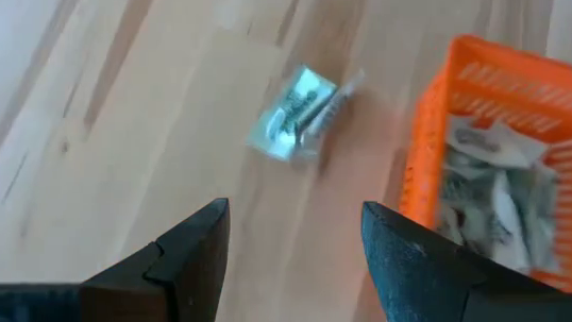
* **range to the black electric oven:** No black electric oven in view
* **measured depth of pixel (81, 72):** 20.5 centimeters
* **closer to viewer pixel (288, 184) vs pixel (466, 14):** Pixel (288, 184)
